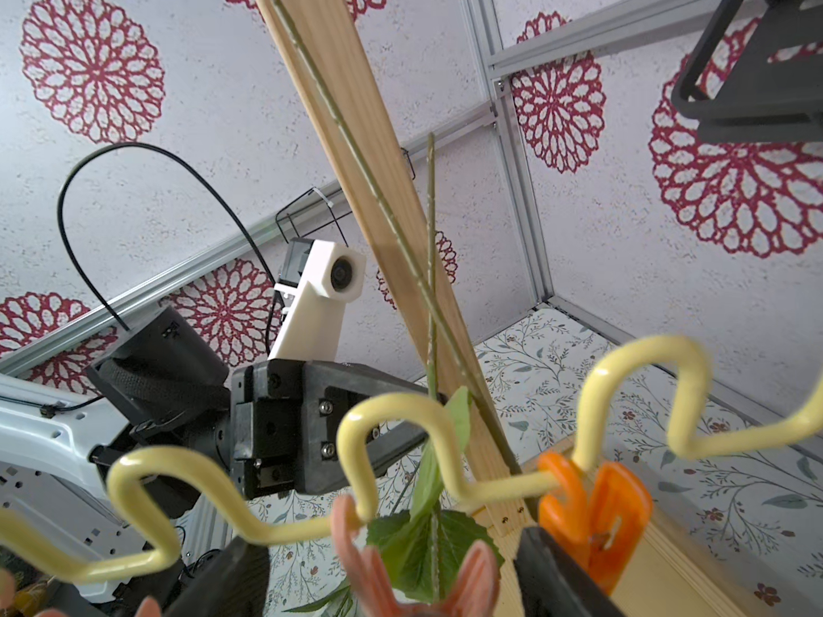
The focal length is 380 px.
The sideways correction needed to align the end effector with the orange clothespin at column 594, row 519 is 4.7 centimeters to the right.
